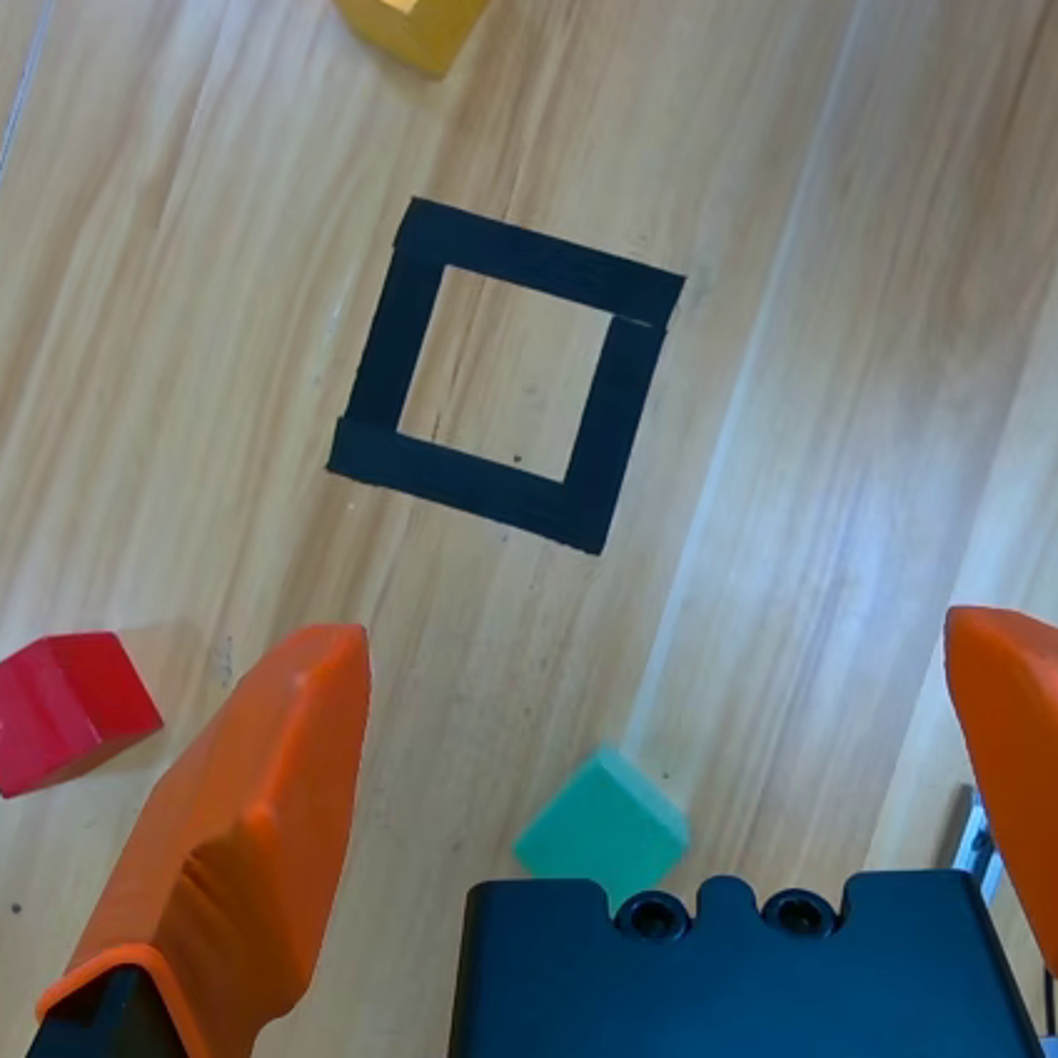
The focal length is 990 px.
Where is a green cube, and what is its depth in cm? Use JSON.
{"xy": [602, 827], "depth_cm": 30.2}
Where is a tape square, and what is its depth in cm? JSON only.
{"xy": [505, 370], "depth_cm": 34.6}
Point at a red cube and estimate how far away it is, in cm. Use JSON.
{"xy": [53, 709], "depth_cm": 31.7}
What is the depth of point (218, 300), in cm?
35.5
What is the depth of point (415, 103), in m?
0.35
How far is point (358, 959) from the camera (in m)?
0.35
